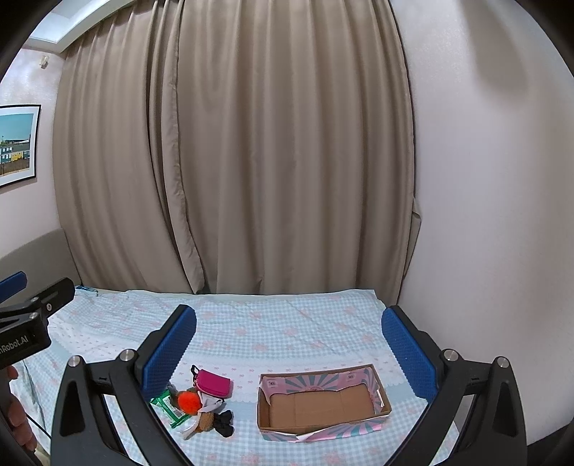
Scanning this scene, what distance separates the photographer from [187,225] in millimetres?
955

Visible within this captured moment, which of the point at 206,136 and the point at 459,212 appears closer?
the point at 459,212

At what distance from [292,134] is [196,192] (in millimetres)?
520

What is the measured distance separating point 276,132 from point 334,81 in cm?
35.8

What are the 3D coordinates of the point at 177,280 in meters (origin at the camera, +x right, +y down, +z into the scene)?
(-0.586, 0.190, 1.042)

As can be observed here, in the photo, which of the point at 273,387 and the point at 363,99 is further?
the point at 363,99

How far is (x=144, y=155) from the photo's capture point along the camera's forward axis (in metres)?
0.799

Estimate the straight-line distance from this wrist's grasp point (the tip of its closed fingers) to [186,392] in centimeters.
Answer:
60.5

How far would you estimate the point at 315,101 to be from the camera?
76.6cm

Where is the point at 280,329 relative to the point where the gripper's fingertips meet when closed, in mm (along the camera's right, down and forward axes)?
(-34, 294, 679)

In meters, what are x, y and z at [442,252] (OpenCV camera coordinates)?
(0.600, 0.032, 0.702)

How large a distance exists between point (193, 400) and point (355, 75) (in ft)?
4.386

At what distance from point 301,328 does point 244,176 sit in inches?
26.57

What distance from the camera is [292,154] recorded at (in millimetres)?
893

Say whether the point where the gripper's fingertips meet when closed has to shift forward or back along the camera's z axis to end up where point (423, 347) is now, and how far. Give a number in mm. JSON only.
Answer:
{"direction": "back", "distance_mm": 59}

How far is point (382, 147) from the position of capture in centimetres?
85.6

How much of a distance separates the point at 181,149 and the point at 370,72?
948 millimetres

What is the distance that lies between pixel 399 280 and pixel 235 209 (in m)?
0.860

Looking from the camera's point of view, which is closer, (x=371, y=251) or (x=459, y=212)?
(x=459, y=212)

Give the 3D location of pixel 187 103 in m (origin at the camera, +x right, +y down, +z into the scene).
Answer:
(-0.469, -0.660, 0.790)

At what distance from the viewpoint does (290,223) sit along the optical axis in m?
1.001

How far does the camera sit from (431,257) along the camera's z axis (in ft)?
2.552

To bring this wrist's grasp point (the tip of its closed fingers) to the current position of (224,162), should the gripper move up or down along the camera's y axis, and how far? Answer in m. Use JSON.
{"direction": "up", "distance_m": 0.375}

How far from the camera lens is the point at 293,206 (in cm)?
97.2

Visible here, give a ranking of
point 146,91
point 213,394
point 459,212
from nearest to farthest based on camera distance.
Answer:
point 213,394
point 459,212
point 146,91

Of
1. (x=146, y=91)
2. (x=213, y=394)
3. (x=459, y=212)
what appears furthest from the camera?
(x=146, y=91)

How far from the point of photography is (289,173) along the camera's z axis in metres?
0.919
